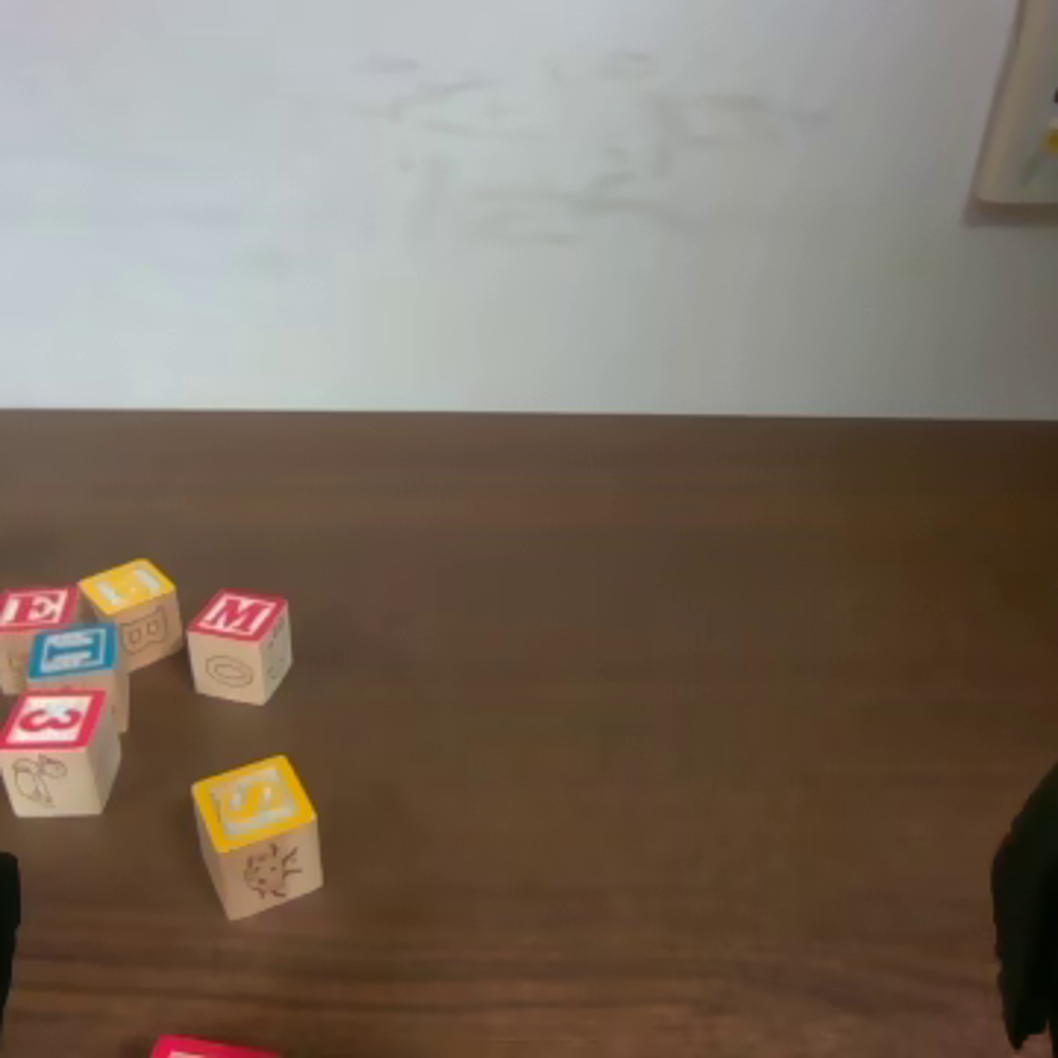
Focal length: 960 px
- If x-coordinates increased from the right edge toward the left edge, would the red-lettered block at [57, 750] have a higher x-coordinate than the yellow block at [251, 797]?
- yes
- Which direction would be a mistaken instruction for sliding from the yellow block at [251, 797] over to the red-lettered block at [57, 750] in this image, left or right?
- right
